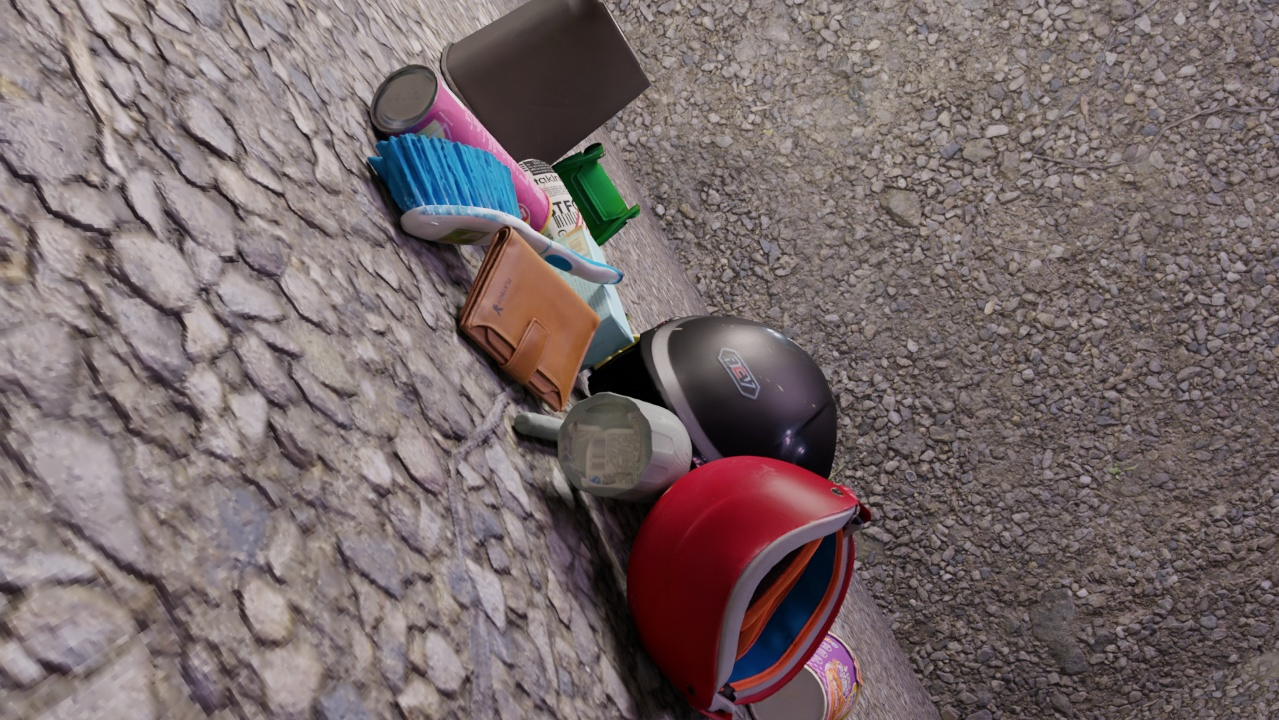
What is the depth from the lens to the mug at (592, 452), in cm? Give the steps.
Opposite edges: (513, 422), (691, 466)
True span parallel to the image plane ≈ 14.7 cm
Span in the image = √((691 − 513)² + (466 − 422)²) = 183 px
Focal length ≈ 920 px
Depth = focal length × true span / span in the image = 920 × 14.7 / 183 = 73.9 cm
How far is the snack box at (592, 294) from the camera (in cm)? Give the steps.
Opposite edges: (576, 232), (608, 358)
True span parallel to the image plane ≈ 14.2 cm
Span in the image = √((608 − 576)² + (358 − 232)²) = 130 px
Depth = focal length × true span / span in the image = 920 × 14.2 / 130 = 100.5 cm
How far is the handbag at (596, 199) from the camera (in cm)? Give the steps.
Opposite edges: (573, 153), (620, 229)
True span parallel to the image plane ≈ 12.5 cm
Span in the image = √((620 − 573)² + (229 − 153)²) = 89 px
Depth = focal length × true span / span in the image = 920 × 12.5 / 89 = 129.2 cm
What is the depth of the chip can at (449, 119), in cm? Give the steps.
Opposite edges: (374, 93), (550, 204)
True span parallel to the image plane ≈ 19.5 cm
Span in the image = √((550 − 374)² + (204 − 93)²) = 208 px
Depth = focal length × true span / span in the image = 920 × 19.5 / 208 = 86.2 cm
